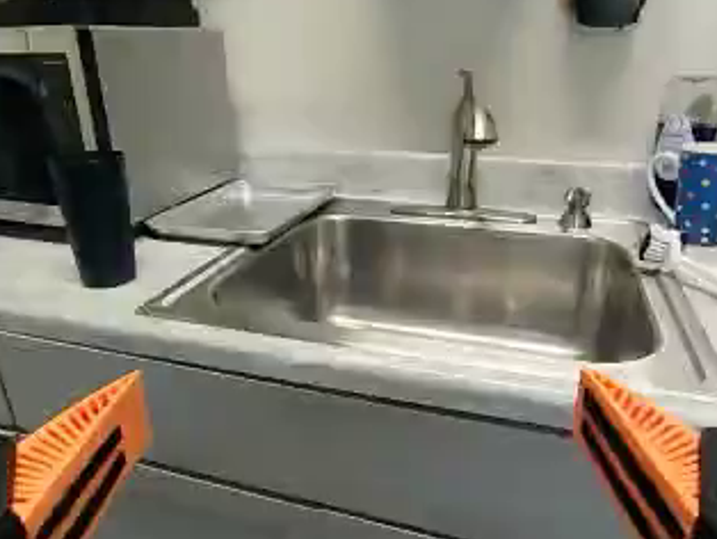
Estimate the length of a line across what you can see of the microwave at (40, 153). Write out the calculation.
Physical size ≈ 30.5 cm
Opposite edges: (38, 26), (42, 229)
Size in pixels = √((42 − 38)² + (229 − 26)²) = 203 px
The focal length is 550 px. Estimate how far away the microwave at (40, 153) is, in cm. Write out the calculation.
Distance = focal length × physical size ÷ size in pixels = 550 × 30.5 ÷ 203 = 82.6 cm
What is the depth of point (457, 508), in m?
0.563
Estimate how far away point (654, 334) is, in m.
0.588
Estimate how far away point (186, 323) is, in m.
0.627
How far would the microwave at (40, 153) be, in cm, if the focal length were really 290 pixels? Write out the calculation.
Distance = focal length × physical size ÷ size in pixels = 290 × 30.5 ÷ 203 = 43.6 cm
